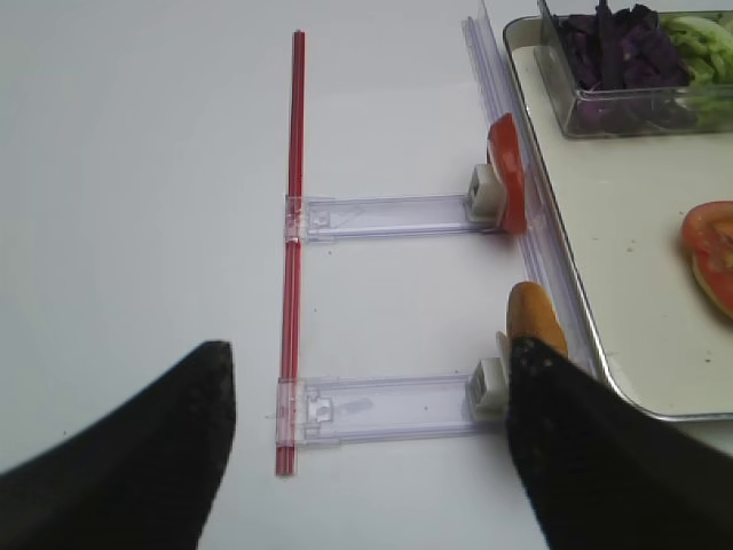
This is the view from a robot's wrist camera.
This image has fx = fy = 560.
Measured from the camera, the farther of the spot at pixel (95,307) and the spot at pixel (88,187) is the spot at pixel (88,187).
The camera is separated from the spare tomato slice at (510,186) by 35.9 cm.
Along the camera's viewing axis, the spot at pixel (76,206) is 42.0 cm out.
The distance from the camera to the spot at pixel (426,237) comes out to 40.3 cm.
